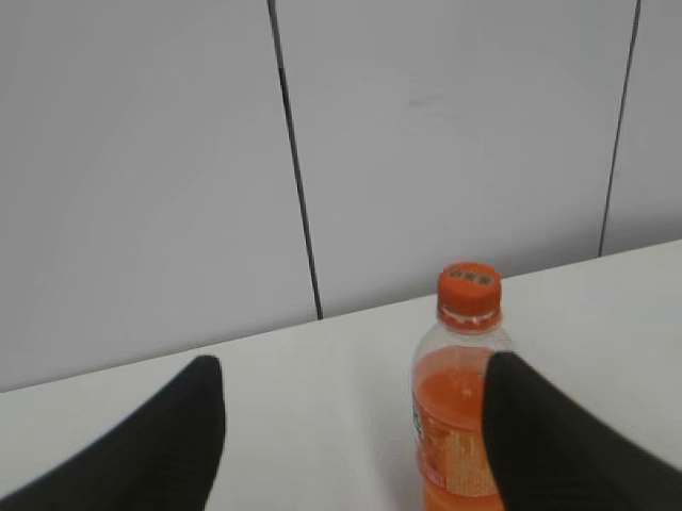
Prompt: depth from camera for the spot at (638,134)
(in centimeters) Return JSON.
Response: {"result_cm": 58.6}

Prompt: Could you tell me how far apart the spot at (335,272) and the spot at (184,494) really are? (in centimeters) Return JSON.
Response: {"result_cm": 47.6}

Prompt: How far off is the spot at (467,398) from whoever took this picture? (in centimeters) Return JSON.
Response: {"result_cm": 25.2}

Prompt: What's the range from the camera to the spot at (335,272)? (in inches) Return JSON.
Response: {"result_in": 22.4}

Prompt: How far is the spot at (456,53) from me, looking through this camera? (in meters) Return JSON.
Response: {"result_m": 0.494}

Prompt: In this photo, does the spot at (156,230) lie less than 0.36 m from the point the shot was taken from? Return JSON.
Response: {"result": false}

